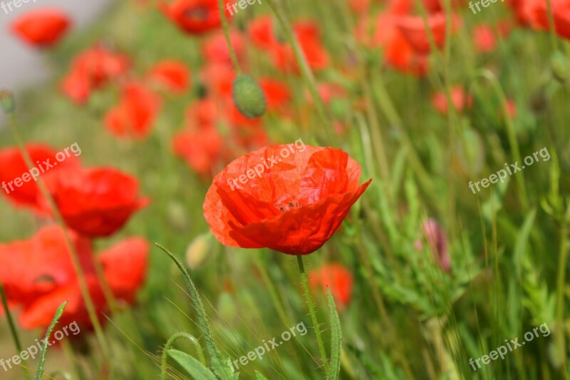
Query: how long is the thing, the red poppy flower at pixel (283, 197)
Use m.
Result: It's 0.062 meters long.
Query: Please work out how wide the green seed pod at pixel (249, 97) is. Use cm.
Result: About 1.3 centimeters across.
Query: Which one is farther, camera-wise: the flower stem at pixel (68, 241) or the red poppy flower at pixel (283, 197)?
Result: The farther one is the flower stem.
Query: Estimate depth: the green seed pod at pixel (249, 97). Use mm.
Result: It's 467 millimeters away.
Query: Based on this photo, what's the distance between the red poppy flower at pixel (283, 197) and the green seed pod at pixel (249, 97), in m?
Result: approx 0.078 meters
